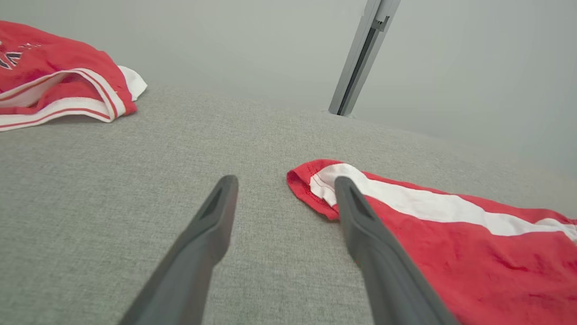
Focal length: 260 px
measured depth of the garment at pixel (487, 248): 0.198 m
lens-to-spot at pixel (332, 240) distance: 0.205 m
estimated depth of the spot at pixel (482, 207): 0.242 m
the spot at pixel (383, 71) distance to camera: 0.675 m
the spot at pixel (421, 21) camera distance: 0.603 m
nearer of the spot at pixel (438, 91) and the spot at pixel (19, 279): The spot at pixel (19, 279)
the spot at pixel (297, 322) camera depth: 0.155 m
